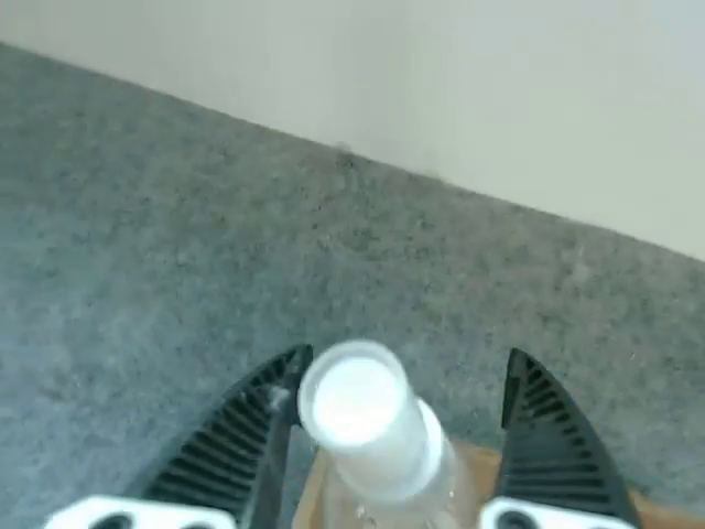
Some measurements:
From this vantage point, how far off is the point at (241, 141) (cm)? 33.7 centimetres
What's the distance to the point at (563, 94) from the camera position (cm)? 24.0 centimetres
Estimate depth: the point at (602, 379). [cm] 23.5 centimetres
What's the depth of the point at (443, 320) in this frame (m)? 0.254 metres
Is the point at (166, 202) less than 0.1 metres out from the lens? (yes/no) No
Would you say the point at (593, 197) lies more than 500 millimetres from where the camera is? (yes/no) No
